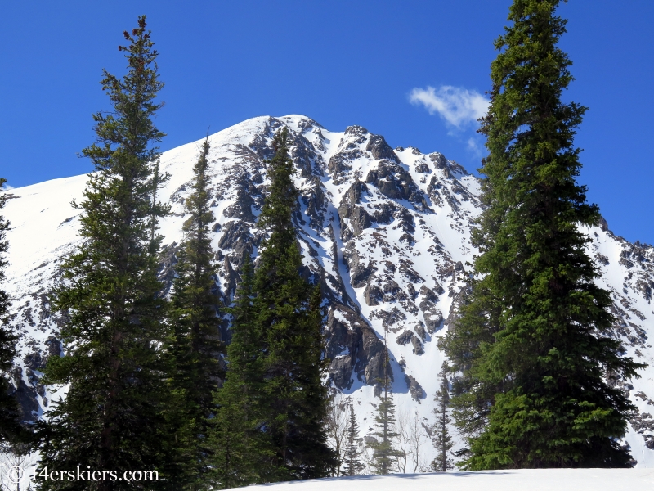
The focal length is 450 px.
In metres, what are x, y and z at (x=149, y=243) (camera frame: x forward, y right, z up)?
(16.05, -6.31, 0.07)

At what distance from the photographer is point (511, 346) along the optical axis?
38.1 ft

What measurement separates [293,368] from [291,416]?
1995 millimetres

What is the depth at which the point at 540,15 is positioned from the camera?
13156 millimetres

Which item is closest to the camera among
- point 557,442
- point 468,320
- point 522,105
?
point 557,442

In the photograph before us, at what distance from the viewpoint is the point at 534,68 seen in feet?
42.2

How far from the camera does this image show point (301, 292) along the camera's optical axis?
67.8 ft

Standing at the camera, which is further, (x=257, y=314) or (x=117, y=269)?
(x=257, y=314)

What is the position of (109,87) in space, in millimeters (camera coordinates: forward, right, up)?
(16594, -7992, 5773)

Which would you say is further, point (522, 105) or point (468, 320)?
point (468, 320)

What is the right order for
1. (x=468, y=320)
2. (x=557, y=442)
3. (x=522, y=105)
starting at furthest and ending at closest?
(x=468, y=320), (x=522, y=105), (x=557, y=442)

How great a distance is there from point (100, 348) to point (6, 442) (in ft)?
23.6

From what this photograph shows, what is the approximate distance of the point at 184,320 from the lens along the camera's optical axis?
23.4 metres

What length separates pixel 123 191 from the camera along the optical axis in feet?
49.1

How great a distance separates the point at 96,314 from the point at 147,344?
6.08 feet

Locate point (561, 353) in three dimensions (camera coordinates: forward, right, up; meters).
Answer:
(11.24, 5.82, -2.67)

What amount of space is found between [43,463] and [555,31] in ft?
63.2

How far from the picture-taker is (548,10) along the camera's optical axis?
1303 centimetres

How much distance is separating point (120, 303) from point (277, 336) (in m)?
7.88

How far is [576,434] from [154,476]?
11.8 metres

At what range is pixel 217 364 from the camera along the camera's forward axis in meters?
25.7

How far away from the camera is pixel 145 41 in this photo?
17047 mm
